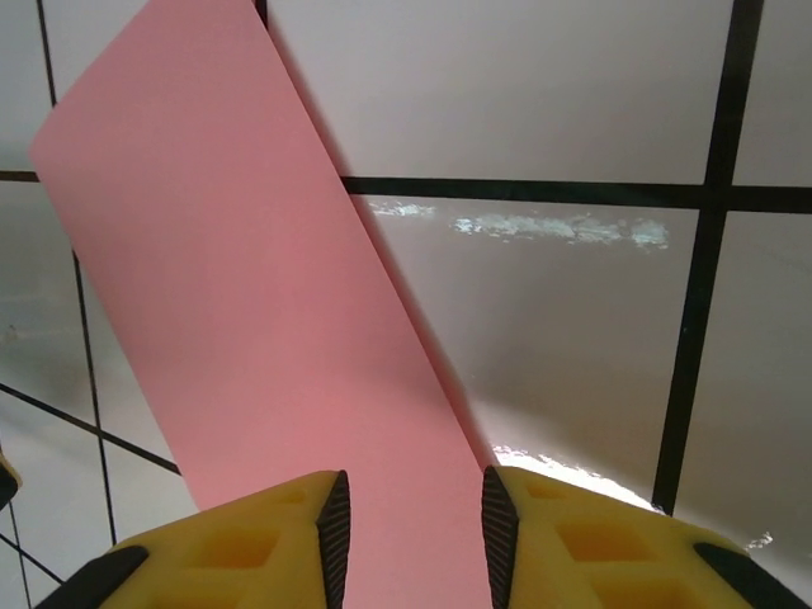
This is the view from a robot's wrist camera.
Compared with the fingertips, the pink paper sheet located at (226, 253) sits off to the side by 5.3 cm to the left.
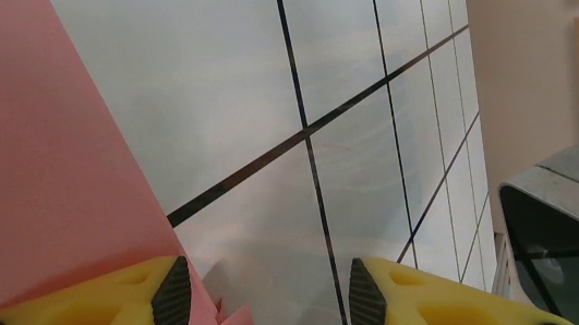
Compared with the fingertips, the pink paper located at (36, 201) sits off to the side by 4.5 cm to the left.
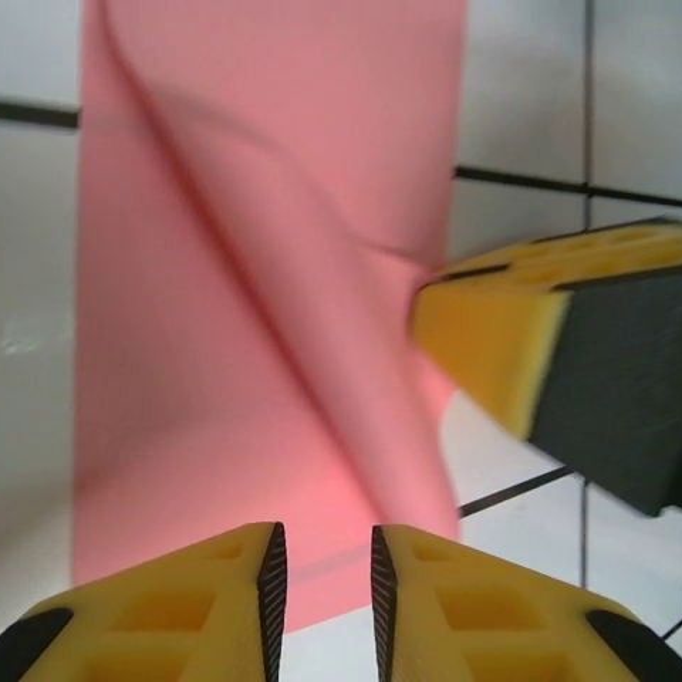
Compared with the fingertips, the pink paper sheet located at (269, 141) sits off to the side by 1.3 cm to the left.
